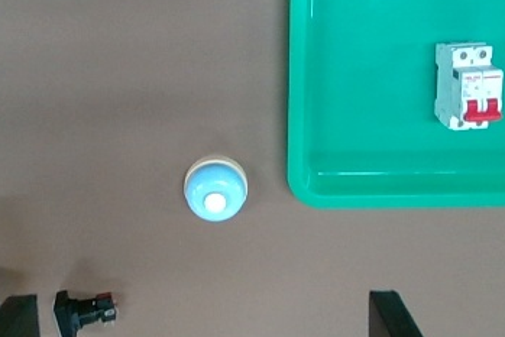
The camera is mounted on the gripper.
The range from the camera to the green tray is 22.3 in.
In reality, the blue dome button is 2.4 in wide.
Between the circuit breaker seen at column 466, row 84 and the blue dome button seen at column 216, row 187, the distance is 9.6 in.
